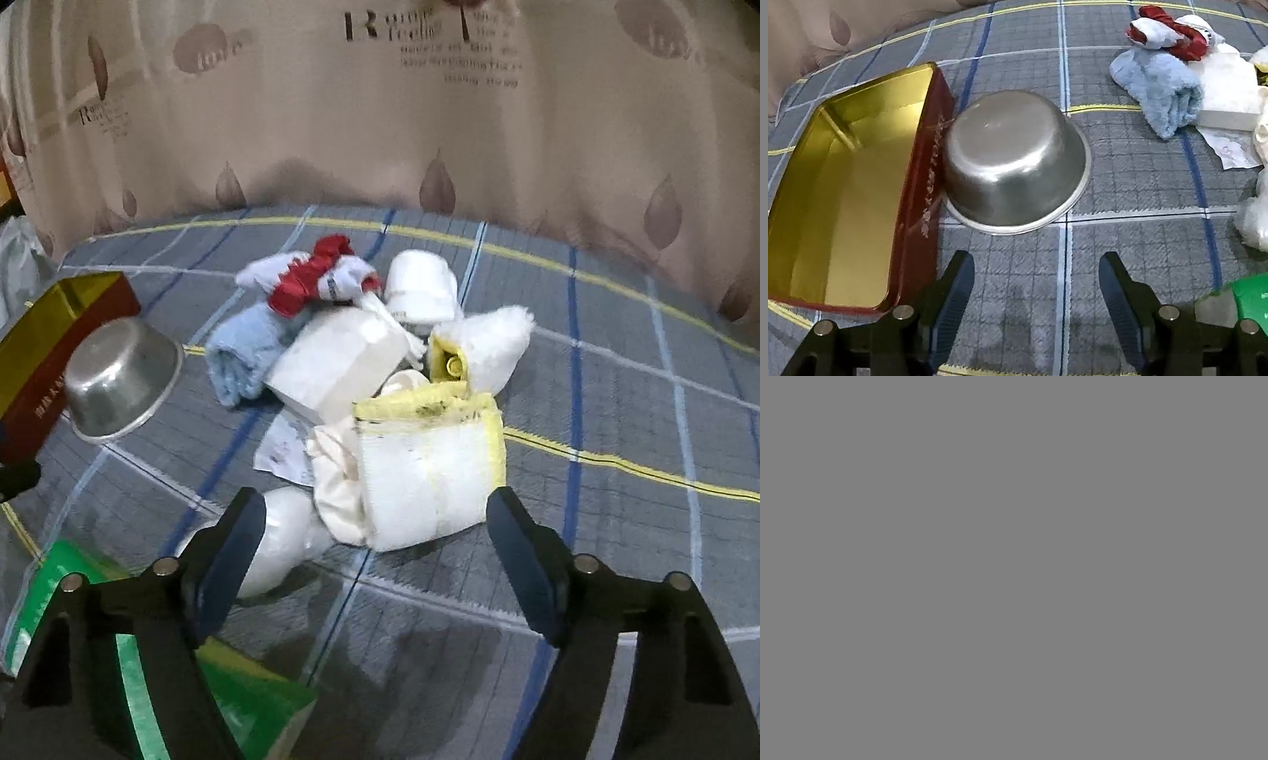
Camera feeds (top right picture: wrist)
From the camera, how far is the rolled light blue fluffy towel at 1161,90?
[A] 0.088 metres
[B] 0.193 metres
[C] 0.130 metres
B
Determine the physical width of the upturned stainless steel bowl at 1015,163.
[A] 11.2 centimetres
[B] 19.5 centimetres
A
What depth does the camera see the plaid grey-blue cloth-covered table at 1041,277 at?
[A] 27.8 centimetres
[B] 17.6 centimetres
B
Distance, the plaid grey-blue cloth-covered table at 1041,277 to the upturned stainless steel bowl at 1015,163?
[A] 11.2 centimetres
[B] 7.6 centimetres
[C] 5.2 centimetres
B
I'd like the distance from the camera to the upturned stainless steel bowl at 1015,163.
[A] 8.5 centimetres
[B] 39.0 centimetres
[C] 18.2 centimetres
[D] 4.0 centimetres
C
